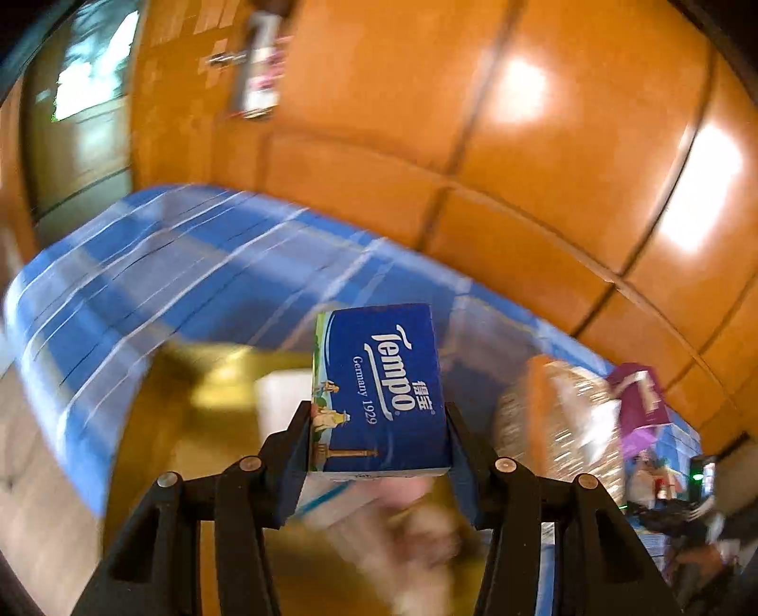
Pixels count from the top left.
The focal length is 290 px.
Along the viewing direction, how far away is the blue tempo tissue pack? Answer: 10.2 centimetres
Edge to edge, how wide is the blue tempo tissue pack? Answer: 4.8 centimetres
